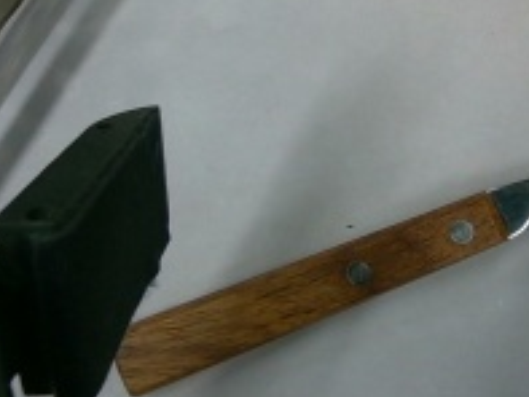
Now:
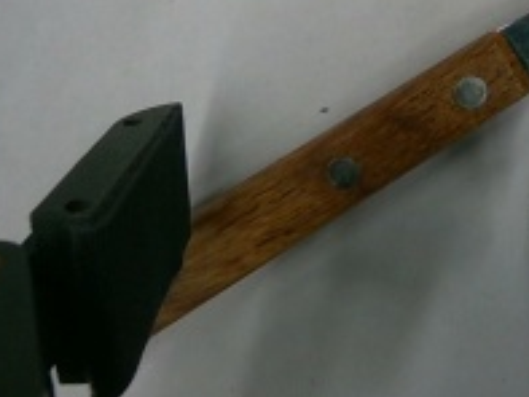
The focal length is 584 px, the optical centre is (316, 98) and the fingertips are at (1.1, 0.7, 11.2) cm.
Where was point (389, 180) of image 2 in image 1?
[393, 286]
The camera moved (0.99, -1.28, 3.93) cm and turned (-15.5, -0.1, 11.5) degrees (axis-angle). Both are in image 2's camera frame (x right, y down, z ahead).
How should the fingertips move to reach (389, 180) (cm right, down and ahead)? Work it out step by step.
Match in image 1: (393, 286)
Lens distortion: small
With the camera's turn undone = (393, 286) rotated by (15.5, 0.1, -11.5) degrees = (410, 105)
Shift in y = 105 − 180 = -75 px
Pixels from centre = 105 − 98 = 7 px
Depth = (focal length × move down − pixels from centre × move ahead) / shift = (584 × (-1.28) − 7 × 3.93) / (-75) = (-747.52 − 27.51) / (-75) = -775.03 / (-75) = 10.3 cm
Right of the camera = (x − centre x) × depth / focal length = (389 − 316) × 10.3 / 584 = 1.3 cm
Down from the camera = (y − centre y) × depth / focal length = (180 − 98) × 10.3 / 584 = 1.4 cm
From the fingertips = (right, down, depth) − fingertips = (1.3, 1.4, 10.3) − (1.1, 0.7, 11.2) = (0.2, 0.7, -0.9) cm
Would closing now pinch that exact spot? yes
